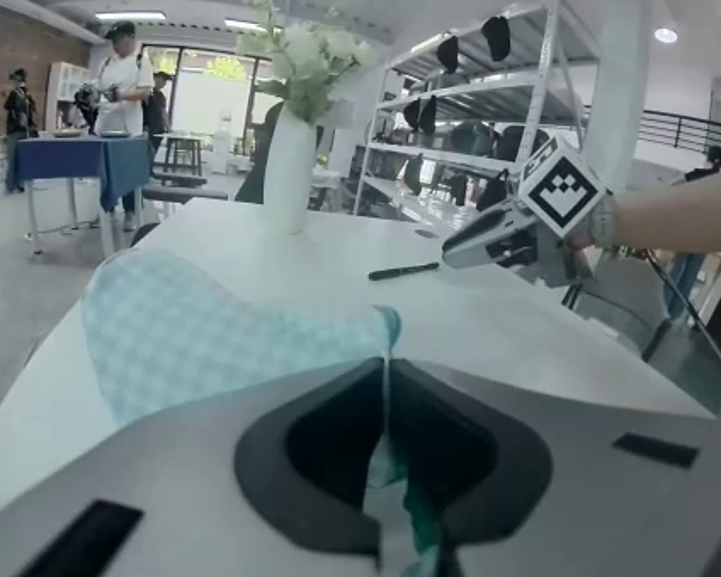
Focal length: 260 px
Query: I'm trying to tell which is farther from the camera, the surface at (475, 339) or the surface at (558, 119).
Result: The surface at (558, 119)
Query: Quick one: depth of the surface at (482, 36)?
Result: 101.4 cm
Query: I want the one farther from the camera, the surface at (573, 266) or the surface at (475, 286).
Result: The surface at (475, 286)
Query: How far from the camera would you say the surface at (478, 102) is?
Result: 130.7 cm
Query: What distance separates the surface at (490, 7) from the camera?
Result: 135.7 cm
